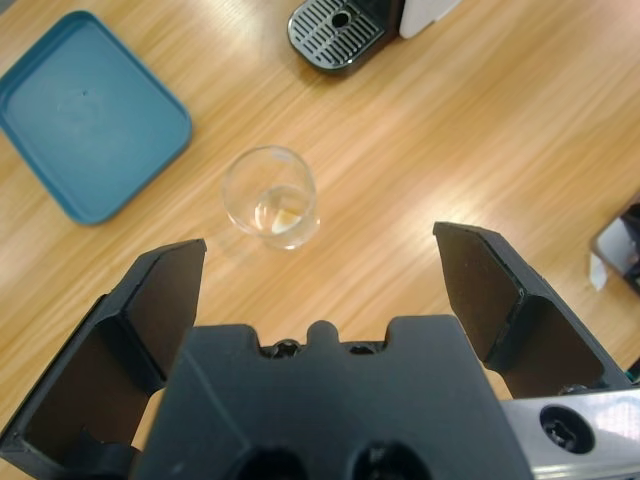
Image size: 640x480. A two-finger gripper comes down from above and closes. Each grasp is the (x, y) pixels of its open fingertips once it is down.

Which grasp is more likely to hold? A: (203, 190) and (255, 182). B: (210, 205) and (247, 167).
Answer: A

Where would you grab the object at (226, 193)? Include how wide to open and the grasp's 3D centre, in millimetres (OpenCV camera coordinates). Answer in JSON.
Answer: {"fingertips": [[213, 193], [241, 192]], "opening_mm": 29, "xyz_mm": [-102, -68, 306]}

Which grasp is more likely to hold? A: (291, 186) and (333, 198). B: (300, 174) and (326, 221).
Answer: A

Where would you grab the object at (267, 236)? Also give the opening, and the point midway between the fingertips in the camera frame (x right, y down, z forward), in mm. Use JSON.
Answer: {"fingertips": [[297, 200], [328, 209]], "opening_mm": 32, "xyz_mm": [-14, -55, 298]}

